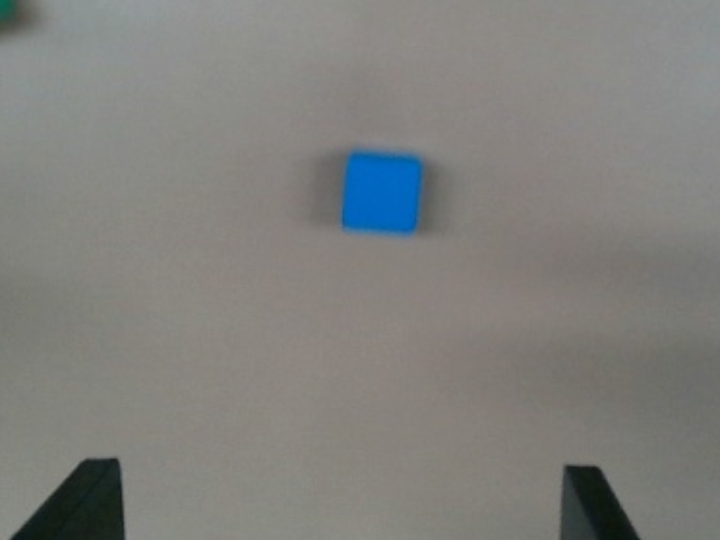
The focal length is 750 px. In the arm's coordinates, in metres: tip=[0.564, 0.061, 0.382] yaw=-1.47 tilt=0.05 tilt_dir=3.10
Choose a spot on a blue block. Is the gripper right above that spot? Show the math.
Blue block: at (382, 190)
Going straight down, the gripper lands at: (381, 215)
Offset right in the picture ≈ 0.000 m
Offset up in the picture ≈ 0.016 m
Picture right, in the arm's axes = (cos(yaw), sin(yaw)) = (cos(-1.47), sin(-1.47)) = (0.101, -0.995)
Picture up, in the arm's axes = (-sin(yaw), cos(yaw)) = (0.995, 0.101)
Move = offset right × picture right + offset up × picture up = 0.000 × (0.101, -0.995) + 0.016 × (0.995, 0.101) = (0.016, 0.002) m
Target = tip + move = (0.564, 0.061) + (0.016, 0.002) = (0.580, 0.063) m
Distance to move = √(0.016² + 0.002²) = 0.016 m
Lined up (within 0.02 m)? 0.016 < 0.02, so yes
